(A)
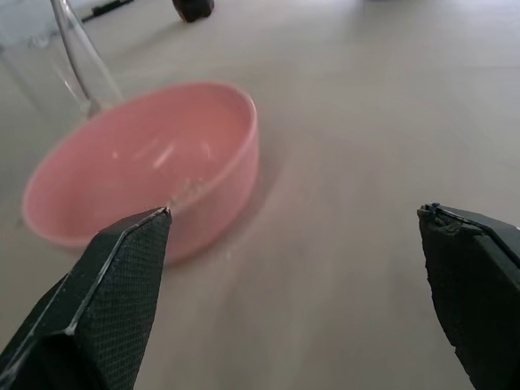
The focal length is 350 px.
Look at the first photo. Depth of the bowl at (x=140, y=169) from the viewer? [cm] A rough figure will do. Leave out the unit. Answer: 23
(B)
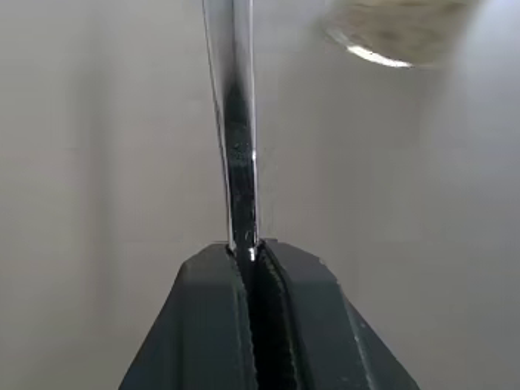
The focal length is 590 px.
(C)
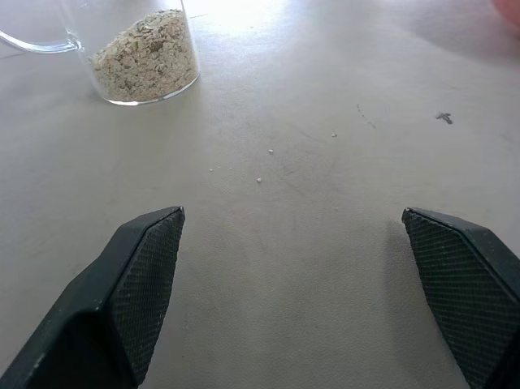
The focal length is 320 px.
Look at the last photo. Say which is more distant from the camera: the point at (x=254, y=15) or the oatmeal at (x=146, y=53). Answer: point at (x=254, y=15)
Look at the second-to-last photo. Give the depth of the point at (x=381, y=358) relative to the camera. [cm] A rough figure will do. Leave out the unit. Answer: 7
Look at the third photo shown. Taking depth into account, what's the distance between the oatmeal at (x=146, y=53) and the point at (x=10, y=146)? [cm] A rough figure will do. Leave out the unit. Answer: 8
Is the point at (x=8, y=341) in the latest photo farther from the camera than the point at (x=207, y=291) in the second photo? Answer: Yes
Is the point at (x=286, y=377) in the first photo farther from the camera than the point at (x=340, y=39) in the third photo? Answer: No
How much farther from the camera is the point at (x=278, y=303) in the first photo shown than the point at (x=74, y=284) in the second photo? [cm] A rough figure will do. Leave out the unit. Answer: 2
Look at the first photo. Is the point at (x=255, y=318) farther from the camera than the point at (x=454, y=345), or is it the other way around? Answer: point at (x=255, y=318)
